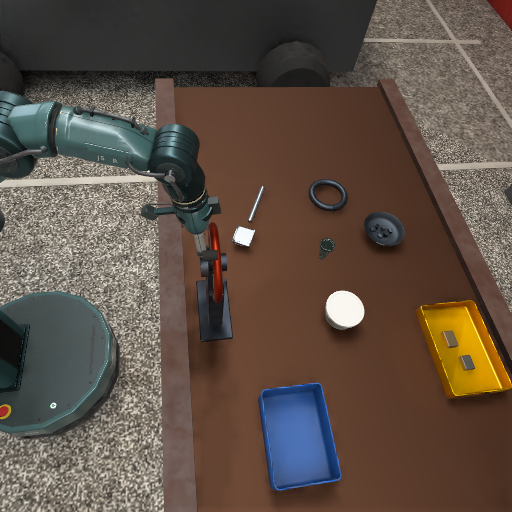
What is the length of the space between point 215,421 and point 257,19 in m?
2.242

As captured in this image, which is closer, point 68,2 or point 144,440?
point 144,440

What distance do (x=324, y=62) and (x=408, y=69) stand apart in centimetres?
101.9

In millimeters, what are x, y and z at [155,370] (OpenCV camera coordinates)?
(-435, 495, 1682)

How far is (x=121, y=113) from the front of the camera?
246.9 centimetres

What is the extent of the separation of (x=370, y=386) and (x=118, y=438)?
111.6cm

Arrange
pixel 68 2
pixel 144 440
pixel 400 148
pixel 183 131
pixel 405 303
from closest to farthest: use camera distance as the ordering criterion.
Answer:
pixel 183 131, pixel 405 303, pixel 400 148, pixel 144 440, pixel 68 2

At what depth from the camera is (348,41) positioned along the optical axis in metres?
2.450

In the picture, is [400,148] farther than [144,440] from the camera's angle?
No

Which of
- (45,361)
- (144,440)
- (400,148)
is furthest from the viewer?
(144,440)

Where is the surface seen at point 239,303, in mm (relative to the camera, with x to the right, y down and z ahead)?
(-41, 117, 959)

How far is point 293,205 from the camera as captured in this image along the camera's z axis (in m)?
1.134

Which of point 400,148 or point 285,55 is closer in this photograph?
point 400,148

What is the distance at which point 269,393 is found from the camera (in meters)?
0.829

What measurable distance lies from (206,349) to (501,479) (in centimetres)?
68.1

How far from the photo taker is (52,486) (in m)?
1.433

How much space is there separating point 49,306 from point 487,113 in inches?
121.93

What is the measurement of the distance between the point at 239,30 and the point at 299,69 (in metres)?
0.425

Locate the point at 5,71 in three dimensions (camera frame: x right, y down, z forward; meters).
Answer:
(-1.371, -1.010, 2.128)

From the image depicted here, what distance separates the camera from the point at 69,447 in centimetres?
150.2

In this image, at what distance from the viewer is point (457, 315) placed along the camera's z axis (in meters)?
0.999

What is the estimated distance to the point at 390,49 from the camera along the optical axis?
10.357 ft

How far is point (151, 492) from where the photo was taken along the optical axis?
4.772 feet
